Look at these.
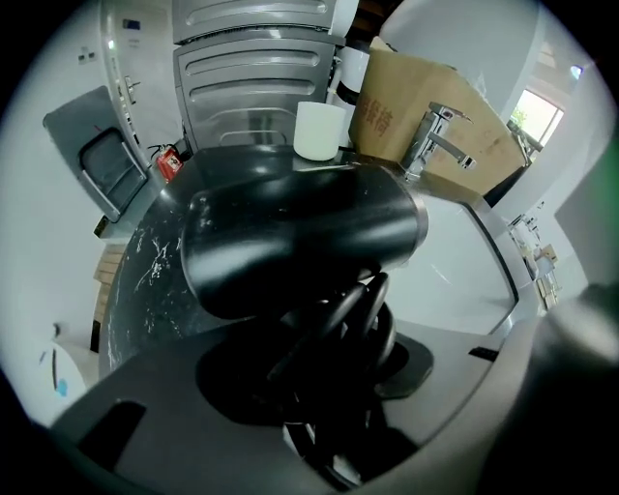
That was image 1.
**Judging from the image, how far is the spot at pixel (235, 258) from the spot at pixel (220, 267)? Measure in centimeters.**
1.1 centimeters

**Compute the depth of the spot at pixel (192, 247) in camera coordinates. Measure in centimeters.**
6.9 centimeters

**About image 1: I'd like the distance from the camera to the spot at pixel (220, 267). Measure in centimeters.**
7.2 centimeters

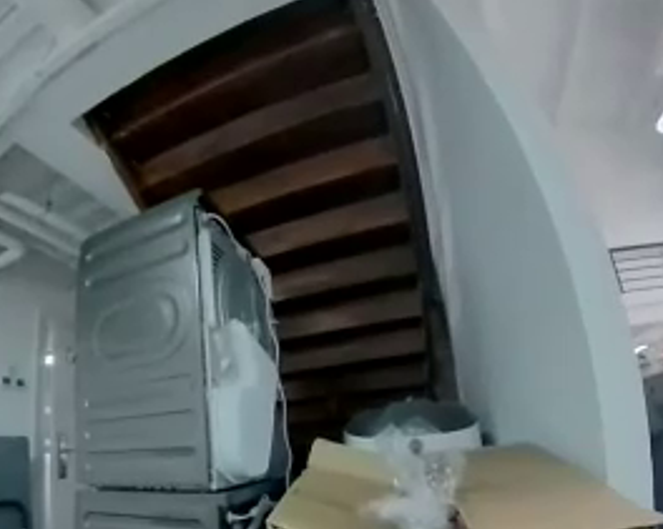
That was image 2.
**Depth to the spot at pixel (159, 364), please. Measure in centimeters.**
90.6 centimeters

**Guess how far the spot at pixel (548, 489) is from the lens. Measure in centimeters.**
55.0 centimeters

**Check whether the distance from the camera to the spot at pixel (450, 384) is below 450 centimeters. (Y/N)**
Y

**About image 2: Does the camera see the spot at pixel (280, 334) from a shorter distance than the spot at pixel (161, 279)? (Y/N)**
N

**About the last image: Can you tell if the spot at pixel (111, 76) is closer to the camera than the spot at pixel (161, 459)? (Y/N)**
N

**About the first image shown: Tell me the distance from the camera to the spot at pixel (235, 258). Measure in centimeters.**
7.2 centimeters

